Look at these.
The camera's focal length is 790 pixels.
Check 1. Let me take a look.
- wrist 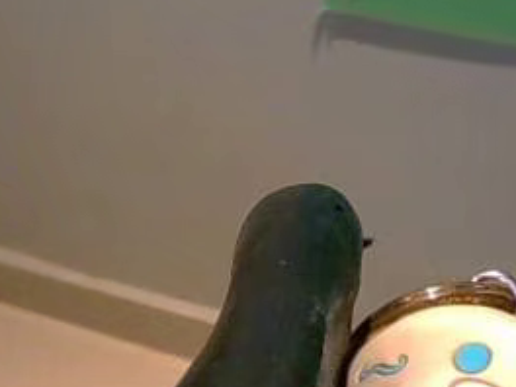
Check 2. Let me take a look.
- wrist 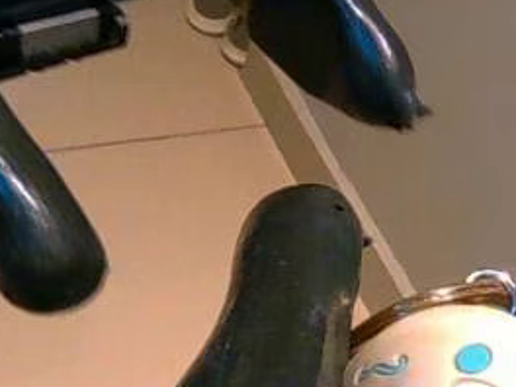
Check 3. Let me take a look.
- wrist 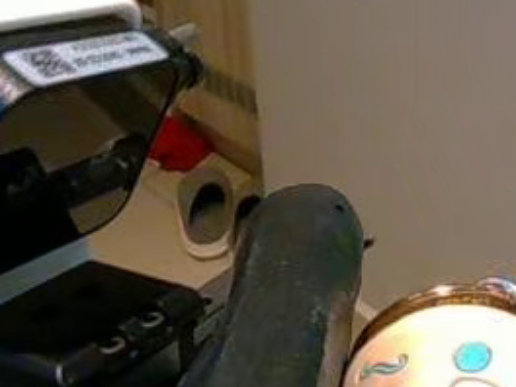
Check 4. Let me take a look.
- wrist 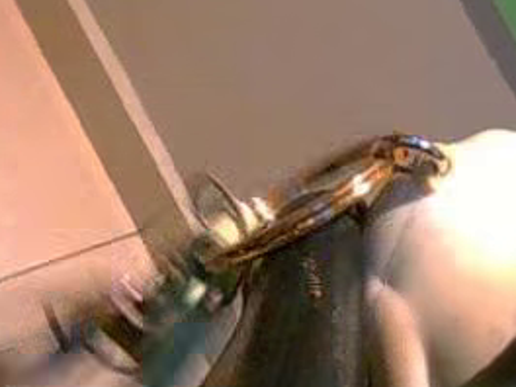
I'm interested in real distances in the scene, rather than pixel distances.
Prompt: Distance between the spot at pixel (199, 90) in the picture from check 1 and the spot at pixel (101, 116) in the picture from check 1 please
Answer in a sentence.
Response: The real-world distance between the spot at pixel (199, 90) in the picture from check 1 and the spot at pixel (101, 116) in the picture from check 1 is approximately 147 mm.

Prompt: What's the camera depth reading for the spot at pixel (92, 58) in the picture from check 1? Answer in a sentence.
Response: Along the camera's viewing axis, the spot at pixel (92, 58) in the picture from check 1 is 908 mm out.

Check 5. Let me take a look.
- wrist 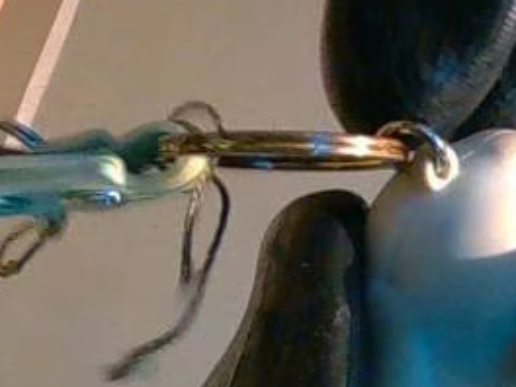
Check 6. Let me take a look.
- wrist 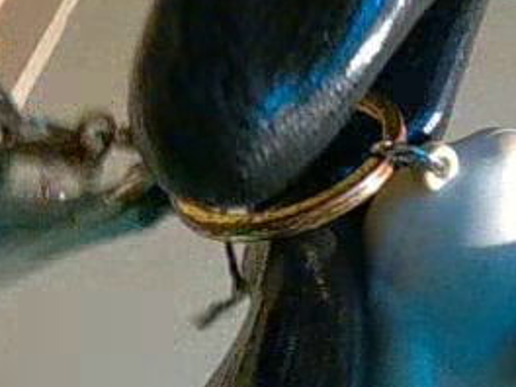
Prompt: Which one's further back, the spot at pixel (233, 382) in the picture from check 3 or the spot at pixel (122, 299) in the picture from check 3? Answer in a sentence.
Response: Given the spot at pixel (233, 382) in the picture from check 3 and the spot at pixel (122, 299) in the picture from check 3, the farther one from the lens is the spot at pixel (122, 299) in the picture from check 3.

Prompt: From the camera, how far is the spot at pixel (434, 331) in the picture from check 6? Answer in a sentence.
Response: The range from the camera to the spot at pixel (434, 331) in the picture from check 6 is 83 mm.

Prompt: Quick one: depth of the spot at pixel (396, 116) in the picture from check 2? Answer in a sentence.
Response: From the lens, the spot at pixel (396, 116) in the picture from check 2 is about 161 mm away.

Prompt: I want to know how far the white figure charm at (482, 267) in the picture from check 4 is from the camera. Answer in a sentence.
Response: Seen from the camera, the white figure charm at (482, 267) in the picture from check 4 lies at a depth of 78 mm.

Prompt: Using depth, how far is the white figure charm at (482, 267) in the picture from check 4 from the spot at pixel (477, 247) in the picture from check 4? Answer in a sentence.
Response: Taking depth into account, the white figure charm at (482, 267) in the picture from check 4 and the spot at pixel (477, 247) in the picture from check 4 are 2 mm apart.

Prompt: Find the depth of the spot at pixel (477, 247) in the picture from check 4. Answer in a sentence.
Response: The distance between the lens and the spot at pixel (477, 247) in the picture from check 4 is 79 mm.

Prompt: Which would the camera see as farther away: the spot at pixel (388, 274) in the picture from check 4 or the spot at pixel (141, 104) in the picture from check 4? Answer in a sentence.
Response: Between the spot at pixel (388, 274) in the picture from check 4 and the spot at pixel (141, 104) in the picture from check 4, the greater distance from the camera belongs to the spot at pixel (141, 104) in the picture from check 4.

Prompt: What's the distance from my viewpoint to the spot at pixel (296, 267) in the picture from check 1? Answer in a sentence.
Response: Seen from the camera, the spot at pixel (296, 267) in the picture from check 1 lies at a depth of 83 mm.

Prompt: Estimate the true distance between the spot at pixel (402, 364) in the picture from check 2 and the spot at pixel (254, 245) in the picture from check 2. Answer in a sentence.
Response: The distance separating the spot at pixel (402, 364) in the picture from check 2 and the spot at pixel (254, 245) in the picture from check 2 is roughly 23 mm.

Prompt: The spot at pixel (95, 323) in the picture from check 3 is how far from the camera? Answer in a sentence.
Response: The camera sees the spot at pixel (95, 323) in the picture from check 3 at a depth of 146 mm.

